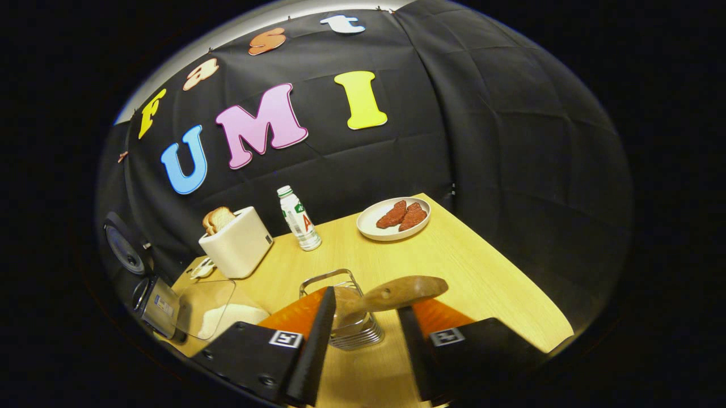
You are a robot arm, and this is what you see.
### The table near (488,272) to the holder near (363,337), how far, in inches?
around 8.9 in

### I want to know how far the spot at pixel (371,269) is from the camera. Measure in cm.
around 35.1 cm

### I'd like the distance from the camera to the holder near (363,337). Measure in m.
around 0.165 m

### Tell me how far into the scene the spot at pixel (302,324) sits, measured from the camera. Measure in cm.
around 8.1 cm

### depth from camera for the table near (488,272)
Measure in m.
around 0.233 m

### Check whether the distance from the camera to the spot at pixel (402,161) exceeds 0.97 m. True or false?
false

